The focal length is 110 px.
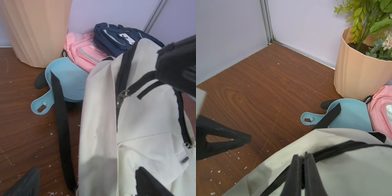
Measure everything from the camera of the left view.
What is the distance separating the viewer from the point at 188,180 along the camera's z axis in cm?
25.9

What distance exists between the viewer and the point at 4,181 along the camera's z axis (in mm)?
166

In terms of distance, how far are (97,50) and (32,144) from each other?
0.344 m

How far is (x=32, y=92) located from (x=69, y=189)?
0.758ft

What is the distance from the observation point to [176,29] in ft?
1.924

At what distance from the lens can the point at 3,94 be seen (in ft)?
0.829

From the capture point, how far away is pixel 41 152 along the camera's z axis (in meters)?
0.211

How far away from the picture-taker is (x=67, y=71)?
1.076 ft

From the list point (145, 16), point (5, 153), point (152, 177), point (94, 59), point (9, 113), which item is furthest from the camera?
point (145, 16)

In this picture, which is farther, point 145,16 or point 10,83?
point 145,16

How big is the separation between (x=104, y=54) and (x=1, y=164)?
0.395 metres

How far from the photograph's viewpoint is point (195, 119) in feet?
1.583

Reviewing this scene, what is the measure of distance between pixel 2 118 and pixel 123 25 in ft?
2.173

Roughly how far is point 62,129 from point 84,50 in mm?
255

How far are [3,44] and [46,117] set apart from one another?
0.331 meters

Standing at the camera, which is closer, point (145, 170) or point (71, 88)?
point (145, 170)

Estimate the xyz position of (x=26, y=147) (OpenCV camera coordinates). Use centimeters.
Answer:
(-14.6, 9.6, 20.6)

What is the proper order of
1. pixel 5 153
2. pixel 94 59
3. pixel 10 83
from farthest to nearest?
pixel 94 59, pixel 10 83, pixel 5 153

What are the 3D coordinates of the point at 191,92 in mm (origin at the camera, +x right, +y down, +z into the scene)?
(59, -4, 78)

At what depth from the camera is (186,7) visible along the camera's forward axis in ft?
1.790

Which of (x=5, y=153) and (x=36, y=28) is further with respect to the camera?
(x=36, y=28)

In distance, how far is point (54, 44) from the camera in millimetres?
314

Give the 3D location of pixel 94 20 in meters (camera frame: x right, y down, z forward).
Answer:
(-0.017, -0.328, 0.505)
